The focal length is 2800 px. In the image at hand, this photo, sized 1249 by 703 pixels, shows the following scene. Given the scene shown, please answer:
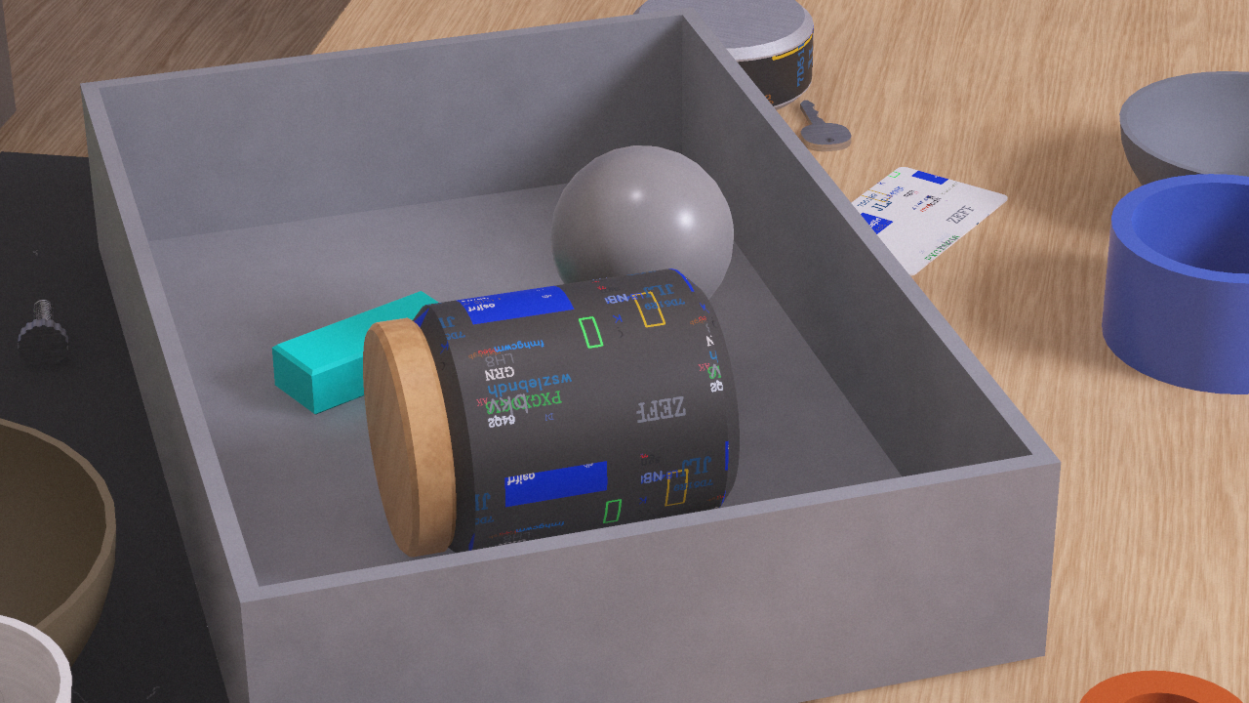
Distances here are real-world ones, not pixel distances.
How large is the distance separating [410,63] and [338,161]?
0.052m

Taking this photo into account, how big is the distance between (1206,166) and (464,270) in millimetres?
331

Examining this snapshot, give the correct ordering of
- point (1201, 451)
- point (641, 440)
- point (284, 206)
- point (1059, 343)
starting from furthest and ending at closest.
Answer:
point (284, 206) > point (1059, 343) > point (1201, 451) > point (641, 440)

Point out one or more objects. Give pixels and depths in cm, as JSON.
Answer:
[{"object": "jar", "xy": [550, 412], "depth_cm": 91.8}, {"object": "card", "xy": [923, 214], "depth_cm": 119.5}]

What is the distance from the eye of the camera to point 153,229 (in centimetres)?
116.7

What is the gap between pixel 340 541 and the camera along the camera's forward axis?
974 millimetres

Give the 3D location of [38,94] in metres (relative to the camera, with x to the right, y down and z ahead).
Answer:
(-0.700, -0.307, 3.347)

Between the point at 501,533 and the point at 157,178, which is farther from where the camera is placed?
the point at 157,178

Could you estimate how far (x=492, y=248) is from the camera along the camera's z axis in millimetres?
1161

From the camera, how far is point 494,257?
1154mm

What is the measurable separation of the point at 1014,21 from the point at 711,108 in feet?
0.866

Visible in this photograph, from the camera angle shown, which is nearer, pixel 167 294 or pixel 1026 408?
pixel 1026 408

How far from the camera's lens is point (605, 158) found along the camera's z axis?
3.317 feet

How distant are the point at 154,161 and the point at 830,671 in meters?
0.407

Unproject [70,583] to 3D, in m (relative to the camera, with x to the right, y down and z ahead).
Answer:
(-0.180, 0.075, 0.912)

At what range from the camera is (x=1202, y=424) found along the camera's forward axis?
1.047 m

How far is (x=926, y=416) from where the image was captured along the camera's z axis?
0.973 metres

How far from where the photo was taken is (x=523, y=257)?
115.4cm
